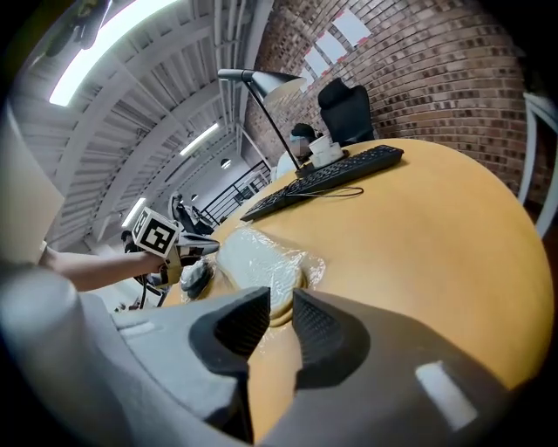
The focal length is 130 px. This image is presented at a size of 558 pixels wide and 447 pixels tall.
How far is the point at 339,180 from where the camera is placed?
0.808 feet

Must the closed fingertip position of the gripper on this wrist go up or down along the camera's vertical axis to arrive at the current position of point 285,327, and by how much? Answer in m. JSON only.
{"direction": "down", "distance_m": 0.053}

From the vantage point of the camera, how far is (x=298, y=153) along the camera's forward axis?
3.666ft

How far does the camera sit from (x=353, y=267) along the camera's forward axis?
0.399 ft

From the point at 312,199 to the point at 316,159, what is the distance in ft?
0.679

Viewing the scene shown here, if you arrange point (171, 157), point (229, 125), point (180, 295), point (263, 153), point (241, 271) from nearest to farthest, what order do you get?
point (241, 271) → point (180, 295) → point (171, 157) → point (229, 125) → point (263, 153)

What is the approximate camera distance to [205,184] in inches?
170.71

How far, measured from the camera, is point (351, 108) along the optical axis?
0.758 metres

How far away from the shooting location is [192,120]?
254.1cm

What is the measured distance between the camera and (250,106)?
2.748 meters

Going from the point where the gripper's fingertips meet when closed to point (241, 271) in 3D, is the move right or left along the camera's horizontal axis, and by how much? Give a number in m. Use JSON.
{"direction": "left", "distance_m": 0.050}

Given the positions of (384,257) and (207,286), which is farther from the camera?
(207,286)

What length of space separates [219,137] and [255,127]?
156.2 cm

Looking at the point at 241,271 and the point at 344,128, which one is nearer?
the point at 241,271

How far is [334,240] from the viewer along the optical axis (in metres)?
0.165

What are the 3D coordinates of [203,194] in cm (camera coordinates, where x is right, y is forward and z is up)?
(-281.6, 439.1, 103.5)

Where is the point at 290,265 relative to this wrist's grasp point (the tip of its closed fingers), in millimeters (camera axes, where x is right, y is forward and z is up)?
(19, 42, 2)

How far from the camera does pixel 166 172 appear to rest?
11.549 feet

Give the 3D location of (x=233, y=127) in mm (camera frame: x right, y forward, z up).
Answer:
(-1710, 4033, 3471)

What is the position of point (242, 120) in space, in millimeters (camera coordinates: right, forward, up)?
(-1261, 3701, 3453)

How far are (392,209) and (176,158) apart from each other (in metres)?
5.381

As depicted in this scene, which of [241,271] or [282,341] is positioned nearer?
[282,341]

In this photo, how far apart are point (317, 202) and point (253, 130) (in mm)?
4700

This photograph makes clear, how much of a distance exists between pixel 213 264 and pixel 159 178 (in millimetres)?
5315

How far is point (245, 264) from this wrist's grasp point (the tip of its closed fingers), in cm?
10.0

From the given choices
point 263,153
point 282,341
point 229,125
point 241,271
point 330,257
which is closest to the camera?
point 282,341
